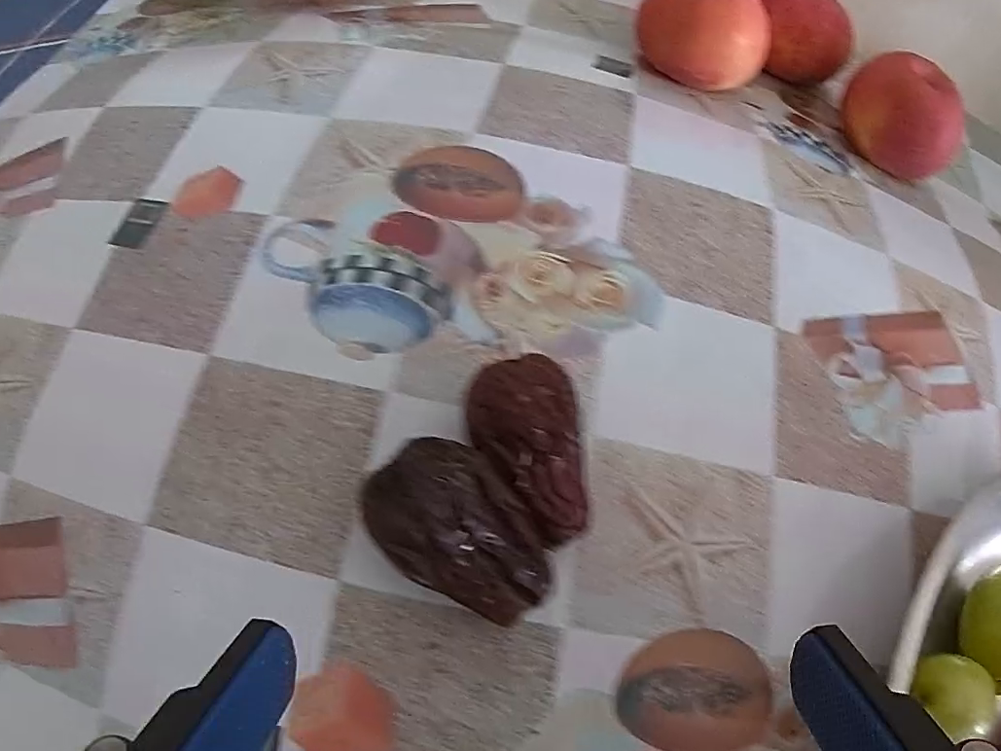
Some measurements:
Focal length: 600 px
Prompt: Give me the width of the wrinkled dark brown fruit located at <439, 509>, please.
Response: about 1.3 inches

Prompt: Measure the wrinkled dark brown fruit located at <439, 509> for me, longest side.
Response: about 1.9 inches

